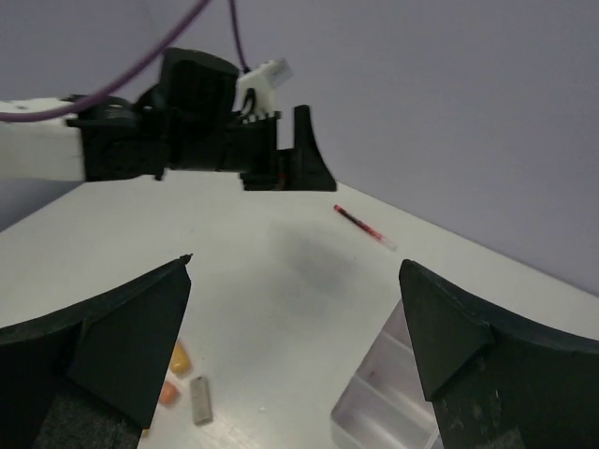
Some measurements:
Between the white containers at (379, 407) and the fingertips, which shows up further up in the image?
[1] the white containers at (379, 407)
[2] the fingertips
[2]
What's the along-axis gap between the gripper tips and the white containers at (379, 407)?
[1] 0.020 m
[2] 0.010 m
[1]
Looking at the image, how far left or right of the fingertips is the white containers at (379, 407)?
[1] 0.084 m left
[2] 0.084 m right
[2]
